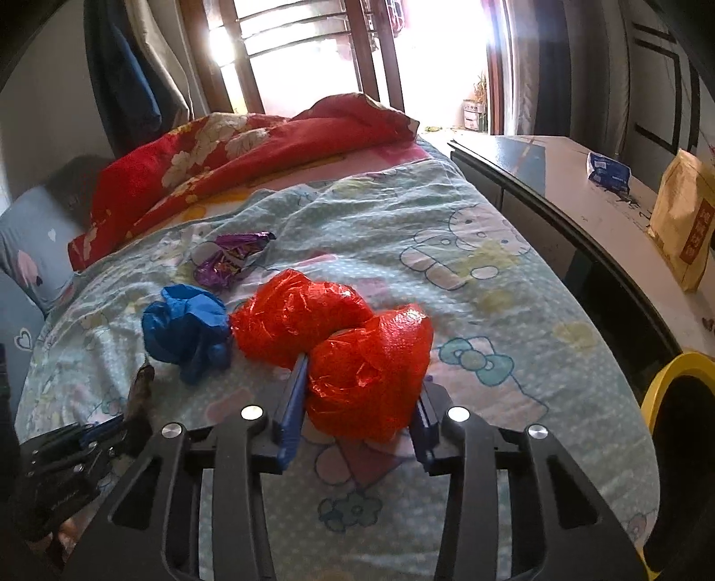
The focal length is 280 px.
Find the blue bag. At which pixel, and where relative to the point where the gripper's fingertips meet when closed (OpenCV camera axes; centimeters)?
(186, 329), offset (-11.1, -1.4, 2.4)

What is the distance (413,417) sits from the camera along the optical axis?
0.09 metres

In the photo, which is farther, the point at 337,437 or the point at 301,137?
the point at 301,137

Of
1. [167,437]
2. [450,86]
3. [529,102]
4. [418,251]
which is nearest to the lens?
[167,437]

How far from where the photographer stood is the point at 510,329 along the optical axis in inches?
5.76

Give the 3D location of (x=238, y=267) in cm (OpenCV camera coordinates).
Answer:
(-10.4, -2.4, 22.7)

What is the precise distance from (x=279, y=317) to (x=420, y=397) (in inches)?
3.12

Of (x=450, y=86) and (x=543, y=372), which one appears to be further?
(x=450, y=86)

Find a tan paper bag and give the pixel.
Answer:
[684,224]

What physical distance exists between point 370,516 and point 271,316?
0.368 ft

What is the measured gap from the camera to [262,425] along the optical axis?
0.242ft

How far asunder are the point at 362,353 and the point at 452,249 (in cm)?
14.1

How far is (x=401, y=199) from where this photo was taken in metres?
0.26

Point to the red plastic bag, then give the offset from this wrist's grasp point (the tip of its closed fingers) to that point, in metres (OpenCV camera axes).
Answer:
(367, 362), offset (0.003, -0.011, -0.031)

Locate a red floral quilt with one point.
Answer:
(250, 148)

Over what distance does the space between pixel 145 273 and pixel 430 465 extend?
36.6 centimetres

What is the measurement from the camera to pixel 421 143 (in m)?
0.44

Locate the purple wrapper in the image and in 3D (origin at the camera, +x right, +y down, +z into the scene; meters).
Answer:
[228,259], at (-0.113, -0.030, 0.225)

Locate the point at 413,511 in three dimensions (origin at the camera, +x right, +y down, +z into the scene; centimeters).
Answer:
(2.6, 9.6, 9.1)

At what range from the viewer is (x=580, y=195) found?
1.582ft

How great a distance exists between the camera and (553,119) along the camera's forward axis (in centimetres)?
109.4

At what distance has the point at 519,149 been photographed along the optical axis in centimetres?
72.2

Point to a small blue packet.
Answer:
(608,168)
